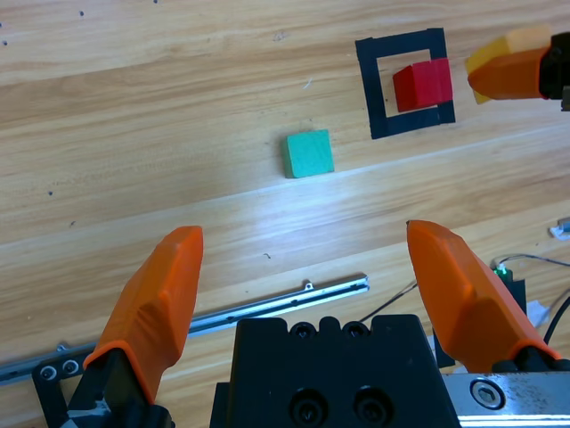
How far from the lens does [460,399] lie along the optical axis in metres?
0.067

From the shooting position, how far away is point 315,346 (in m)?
0.074

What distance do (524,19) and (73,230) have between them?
53.2 centimetres

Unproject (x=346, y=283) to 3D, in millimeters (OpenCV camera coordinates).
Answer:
(66, 71, 375)

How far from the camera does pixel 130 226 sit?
344 mm

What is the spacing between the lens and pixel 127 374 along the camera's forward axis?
0.266ft

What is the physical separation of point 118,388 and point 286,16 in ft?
1.193

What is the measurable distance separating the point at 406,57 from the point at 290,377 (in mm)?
389

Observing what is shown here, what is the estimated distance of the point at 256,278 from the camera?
0.370 m

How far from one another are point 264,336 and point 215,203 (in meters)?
0.288

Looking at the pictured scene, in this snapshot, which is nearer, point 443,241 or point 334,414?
point 334,414

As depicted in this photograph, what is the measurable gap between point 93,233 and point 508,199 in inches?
18.05

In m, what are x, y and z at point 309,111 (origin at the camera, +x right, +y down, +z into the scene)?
(0.026, -0.109, 0.362)

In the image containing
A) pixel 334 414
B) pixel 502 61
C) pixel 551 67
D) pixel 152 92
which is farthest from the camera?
pixel 152 92

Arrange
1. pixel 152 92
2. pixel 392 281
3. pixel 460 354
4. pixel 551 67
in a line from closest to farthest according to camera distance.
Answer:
pixel 460 354, pixel 551 67, pixel 152 92, pixel 392 281

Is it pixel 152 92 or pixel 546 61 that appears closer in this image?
pixel 546 61

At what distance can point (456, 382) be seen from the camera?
0.230 feet

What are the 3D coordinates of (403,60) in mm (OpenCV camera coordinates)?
(128, -168, 373)

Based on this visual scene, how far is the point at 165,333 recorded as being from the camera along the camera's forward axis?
0.321ft

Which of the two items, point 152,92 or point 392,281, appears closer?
point 152,92

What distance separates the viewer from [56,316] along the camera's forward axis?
0.340 meters

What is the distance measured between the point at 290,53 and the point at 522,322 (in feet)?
1.091

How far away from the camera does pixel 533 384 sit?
0.229 ft
